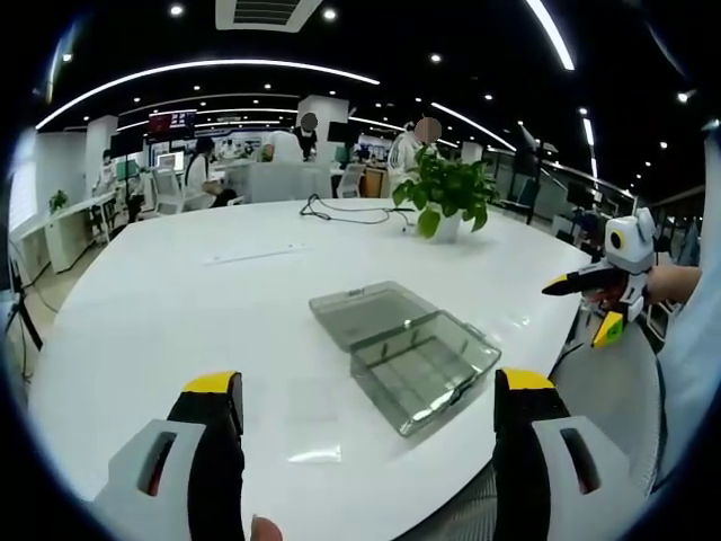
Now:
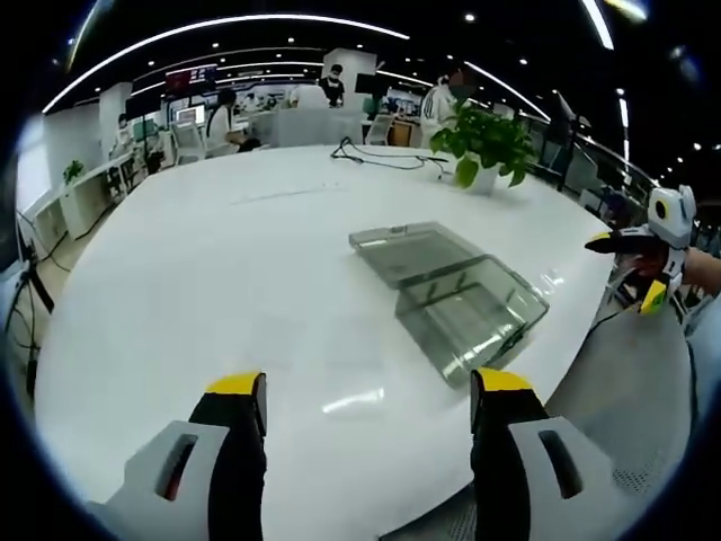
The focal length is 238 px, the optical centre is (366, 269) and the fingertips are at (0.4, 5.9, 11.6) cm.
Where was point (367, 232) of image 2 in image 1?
[326, 297]
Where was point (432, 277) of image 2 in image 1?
[384, 338]
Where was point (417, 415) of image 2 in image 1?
[372, 463]
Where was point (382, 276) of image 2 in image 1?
[337, 340]
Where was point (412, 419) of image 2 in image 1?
[368, 467]
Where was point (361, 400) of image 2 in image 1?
[320, 453]
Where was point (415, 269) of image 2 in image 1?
[368, 331]
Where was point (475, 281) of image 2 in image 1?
[431, 334]
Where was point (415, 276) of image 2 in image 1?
[368, 338]
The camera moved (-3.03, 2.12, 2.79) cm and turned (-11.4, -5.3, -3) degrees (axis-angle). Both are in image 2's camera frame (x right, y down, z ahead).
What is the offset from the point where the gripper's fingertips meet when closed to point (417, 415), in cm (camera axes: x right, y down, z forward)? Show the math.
Same point in image 1: (372, 463)
Lens distortion: too large to triangulate
Depth by eye ≈ 17.0 cm
Right of the camera ≈ 4.3 cm
Down from the camera ≈ 12.3 cm
From the fingertips = (right, down, depth) - fingertips = (4.3, 12.3, 17.0) - (0.4, 5.9, 11.6) = (3.9, 6.4, 5.4) cm
Is that point where the fingertips would close? no
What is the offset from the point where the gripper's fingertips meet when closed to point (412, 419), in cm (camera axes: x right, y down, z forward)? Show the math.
Same point in image 1: (368, 467)
Lens distortion: too large to triangulate
Depth by eye ≈ 16.7 cm
Right of the camera ≈ 3.9 cm
Down from the camera ≈ 12.6 cm
From the fingertips = (right, down, depth) - fingertips = (3.9, 12.6, 16.7) - (0.4, 5.9, 11.6) = (3.5, 6.7, 5.1) cm
Is that point where the fingertips would close? no
